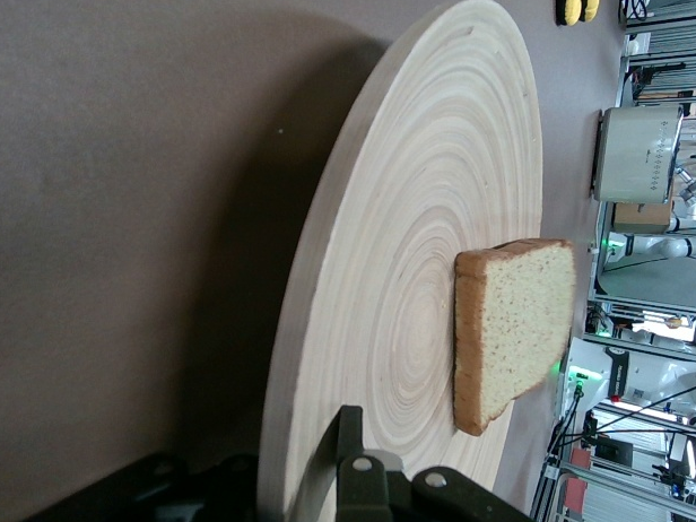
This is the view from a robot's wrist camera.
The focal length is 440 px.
### Estimate the true distance between the spot at (157, 339) and the spot at (276, 269). (Unit: m) Roughly is fine.
0.05

### Find the distance between the spot at (209, 351) and the spot at (125, 139). (Unit: m) Roughly is fine.
0.06

### Please tell me the depth of the spot at (180, 164) as seen from the camera. (Unit: m) Roughly is fine.
0.11

### camera to the spot at (98, 276) distance pls
(Unit: m) Roughly is fine.
0.10

